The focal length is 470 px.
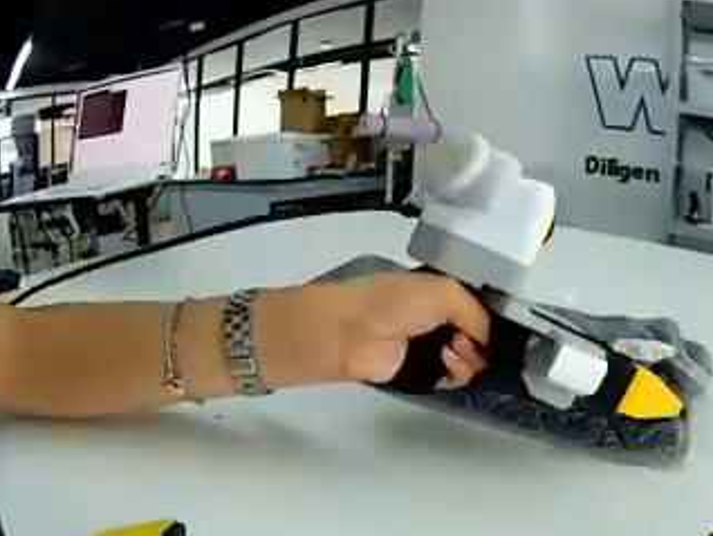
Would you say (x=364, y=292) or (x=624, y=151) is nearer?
(x=364, y=292)

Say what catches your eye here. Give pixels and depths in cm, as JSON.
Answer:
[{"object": "folded towel", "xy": [637, 337], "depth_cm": 32.6}]

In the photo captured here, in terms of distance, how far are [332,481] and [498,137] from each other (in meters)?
2.820

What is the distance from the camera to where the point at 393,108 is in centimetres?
266.0

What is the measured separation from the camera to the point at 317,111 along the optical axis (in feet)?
10.088

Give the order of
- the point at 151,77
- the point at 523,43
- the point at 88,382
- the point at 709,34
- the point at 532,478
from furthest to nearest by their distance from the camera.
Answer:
the point at 523,43, the point at 709,34, the point at 151,77, the point at 88,382, the point at 532,478

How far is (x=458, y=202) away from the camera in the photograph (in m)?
0.237

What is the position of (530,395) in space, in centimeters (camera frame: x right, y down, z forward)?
(10.5, 7.8, 26.8)

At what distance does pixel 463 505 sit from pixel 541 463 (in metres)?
0.060

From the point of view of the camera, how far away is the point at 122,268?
72.5 centimetres

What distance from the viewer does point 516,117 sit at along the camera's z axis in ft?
8.723

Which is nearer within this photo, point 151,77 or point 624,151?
point 151,77

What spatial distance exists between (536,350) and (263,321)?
0.150 m

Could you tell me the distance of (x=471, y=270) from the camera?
0.772 ft

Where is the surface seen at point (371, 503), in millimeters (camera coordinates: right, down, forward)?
(4, 117, 217)

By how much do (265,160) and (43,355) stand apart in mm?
2375

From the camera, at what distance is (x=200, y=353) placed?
0.264m

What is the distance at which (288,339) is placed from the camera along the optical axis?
25.5 cm
